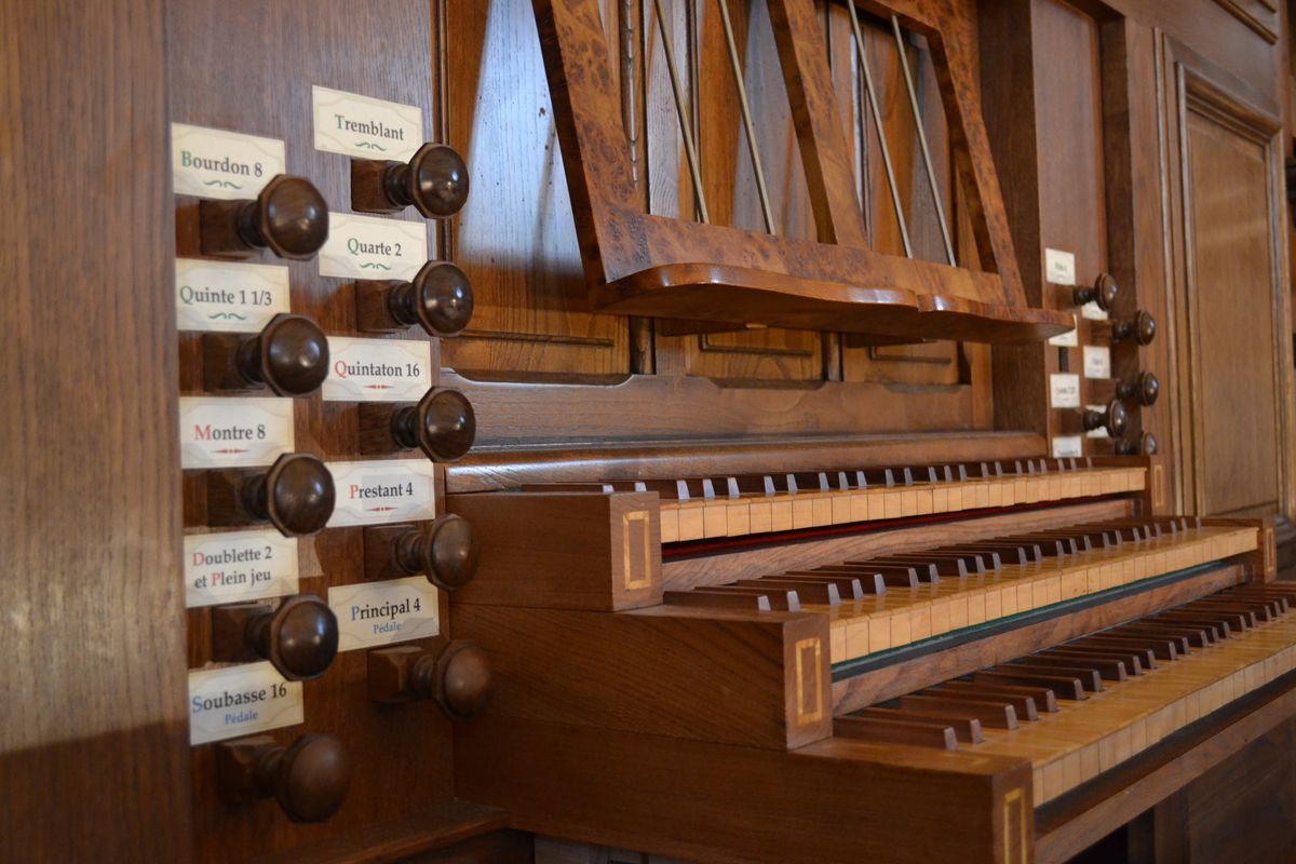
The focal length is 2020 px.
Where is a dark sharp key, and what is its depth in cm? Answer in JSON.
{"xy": [941, 718], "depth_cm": 114.7}
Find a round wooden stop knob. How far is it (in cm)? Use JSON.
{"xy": [285, 218], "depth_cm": 113.5}
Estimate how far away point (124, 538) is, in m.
1.08
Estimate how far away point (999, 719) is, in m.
1.17
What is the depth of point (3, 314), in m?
1.05
